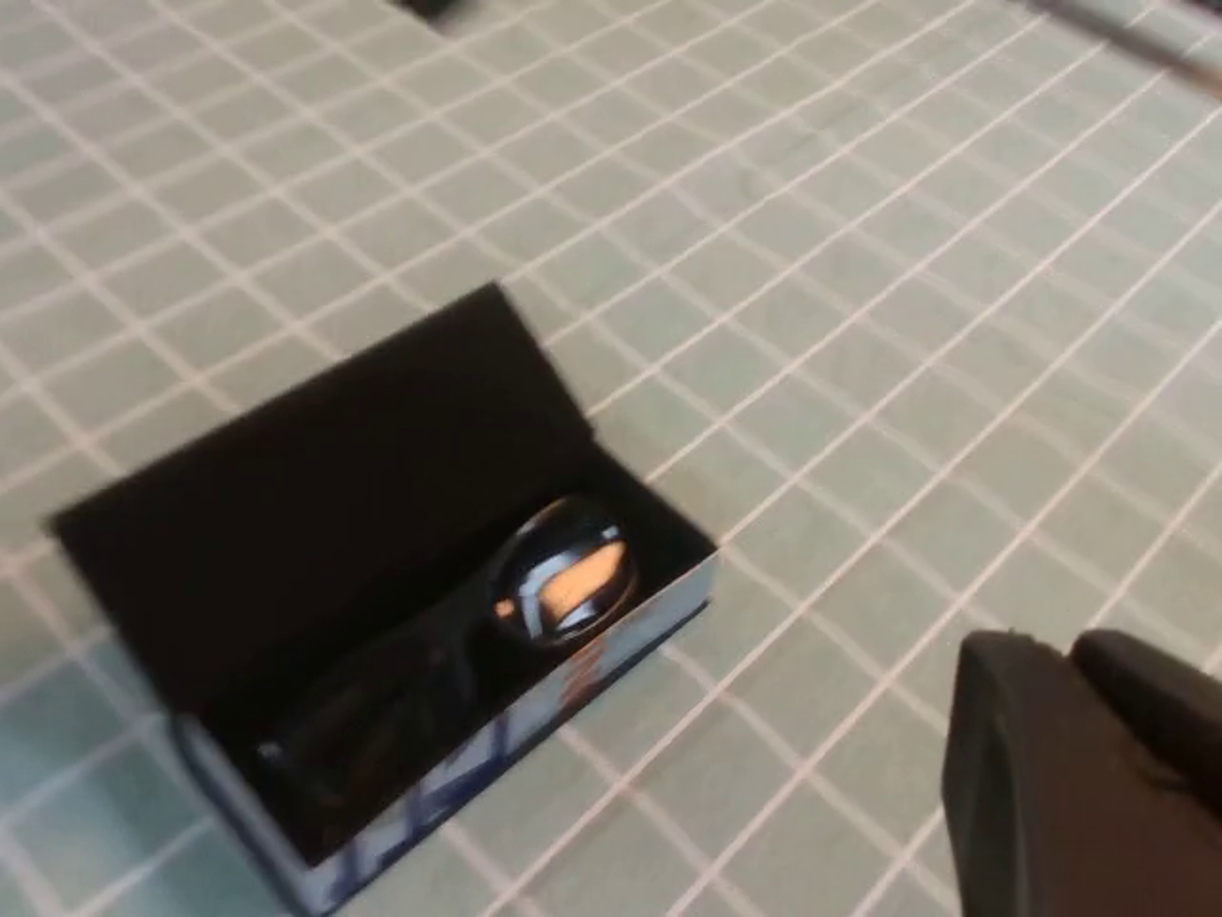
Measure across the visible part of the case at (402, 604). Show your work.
Physical span: about 13.5 cm
Edge pixels: (247, 412), (524, 755)
Apparent span = sqrt((524 - 247)^2 + (755 - 412)^2) = 441 px
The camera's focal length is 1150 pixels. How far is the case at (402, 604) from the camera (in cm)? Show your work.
Distance from the camera = focal length * physical span / apparent span = 1150 * 13.5 / 441 = 35.2 cm
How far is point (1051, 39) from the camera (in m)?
0.65
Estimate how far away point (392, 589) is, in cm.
33.8
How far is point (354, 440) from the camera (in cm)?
35.5
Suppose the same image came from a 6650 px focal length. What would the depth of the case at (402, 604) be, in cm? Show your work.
Distance from the camera = focal length * physical span / apparent span = 6650 * 13.5 / 441 = 203.6 cm
